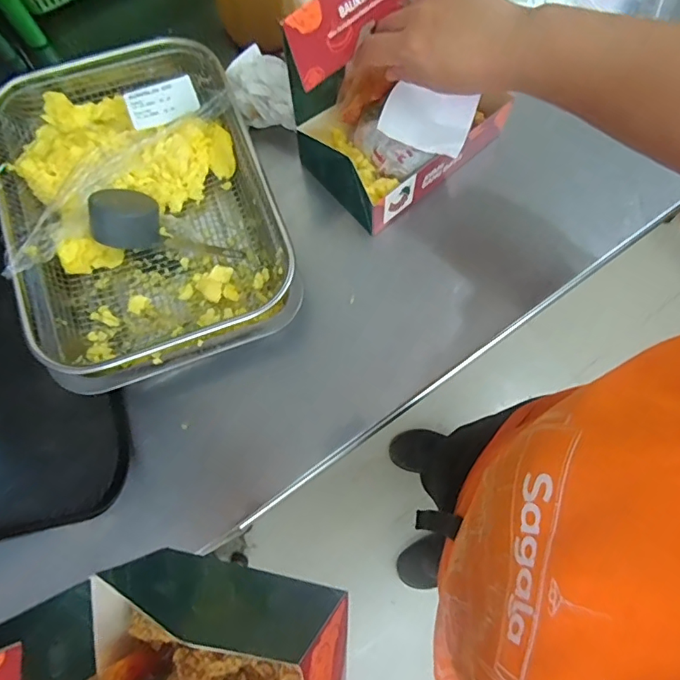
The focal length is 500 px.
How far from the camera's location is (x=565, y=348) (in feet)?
4.725

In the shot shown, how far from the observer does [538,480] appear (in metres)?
0.238

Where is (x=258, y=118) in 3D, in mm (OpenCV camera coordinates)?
(-80, -220, 504)

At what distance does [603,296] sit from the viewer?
1356mm

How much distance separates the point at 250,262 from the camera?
45.9 cm

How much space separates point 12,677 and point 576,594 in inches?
8.15

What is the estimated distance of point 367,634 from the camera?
1.127 meters

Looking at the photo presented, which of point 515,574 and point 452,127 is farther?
point 452,127

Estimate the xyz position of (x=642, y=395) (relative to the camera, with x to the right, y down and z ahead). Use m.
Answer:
(0.143, 0.026, 0.227)

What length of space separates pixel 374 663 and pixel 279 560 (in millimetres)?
306

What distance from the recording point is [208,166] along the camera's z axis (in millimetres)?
484

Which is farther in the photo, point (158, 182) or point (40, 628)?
point (158, 182)

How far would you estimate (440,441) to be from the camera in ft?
4.136

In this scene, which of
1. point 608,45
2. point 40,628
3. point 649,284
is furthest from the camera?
point 649,284

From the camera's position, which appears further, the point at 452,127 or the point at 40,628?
the point at 452,127

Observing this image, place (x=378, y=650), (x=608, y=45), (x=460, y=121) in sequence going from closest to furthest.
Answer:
(x=608, y=45) < (x=460, y=121) < (x=378, y=650)

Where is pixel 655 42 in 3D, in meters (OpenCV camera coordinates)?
(0.198, -0.186, 0.306)

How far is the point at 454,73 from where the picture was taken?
1.183 ft

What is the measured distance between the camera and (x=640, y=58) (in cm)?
31.1

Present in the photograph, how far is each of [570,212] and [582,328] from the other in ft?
3.403

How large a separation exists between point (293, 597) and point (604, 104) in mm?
362

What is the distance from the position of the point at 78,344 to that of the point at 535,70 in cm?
40.5

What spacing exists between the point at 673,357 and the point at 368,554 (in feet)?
3.701
